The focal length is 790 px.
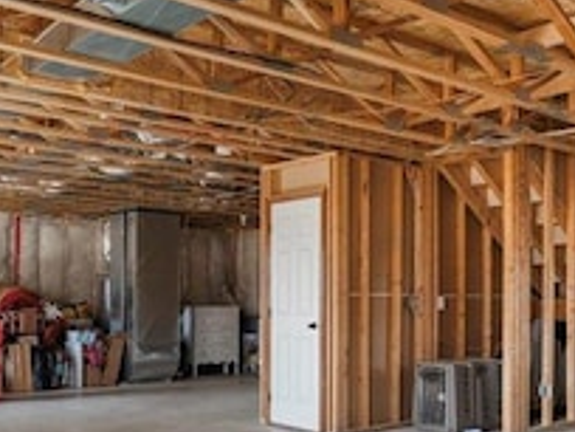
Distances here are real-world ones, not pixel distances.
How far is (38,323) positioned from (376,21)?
8469mm

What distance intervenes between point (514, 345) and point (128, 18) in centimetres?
443

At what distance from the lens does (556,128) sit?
724 cm

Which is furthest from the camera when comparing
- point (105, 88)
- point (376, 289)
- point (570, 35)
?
point (376, 289)

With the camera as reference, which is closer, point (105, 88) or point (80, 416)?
point (105, 88)

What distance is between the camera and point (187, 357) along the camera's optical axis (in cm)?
1325

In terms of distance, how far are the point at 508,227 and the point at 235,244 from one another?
332 inches

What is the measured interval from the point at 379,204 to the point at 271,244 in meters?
1.22

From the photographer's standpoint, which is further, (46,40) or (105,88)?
(105,88)

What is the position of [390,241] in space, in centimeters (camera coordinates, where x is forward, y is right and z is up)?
(776, 105, -26)

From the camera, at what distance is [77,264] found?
46.2ft

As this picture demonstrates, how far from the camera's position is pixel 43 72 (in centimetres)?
535

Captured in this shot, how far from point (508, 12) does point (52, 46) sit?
8.68ft

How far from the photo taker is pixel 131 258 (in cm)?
1273

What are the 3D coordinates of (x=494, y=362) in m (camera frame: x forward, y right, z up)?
(7.35, 2.02, -1.42)

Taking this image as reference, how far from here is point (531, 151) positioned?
7.22 metres

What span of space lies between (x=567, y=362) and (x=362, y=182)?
269 centimetres

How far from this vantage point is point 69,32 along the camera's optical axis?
15.8 feet

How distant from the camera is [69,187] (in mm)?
10985

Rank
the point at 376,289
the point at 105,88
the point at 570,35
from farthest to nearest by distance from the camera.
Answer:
the point at 376,289, the point at 105,88, the point at 570,35

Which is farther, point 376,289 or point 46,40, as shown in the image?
point 376,289

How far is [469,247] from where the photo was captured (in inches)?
329

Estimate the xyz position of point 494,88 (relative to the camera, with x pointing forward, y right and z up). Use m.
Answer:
(5.13, 1.38, 0.83)
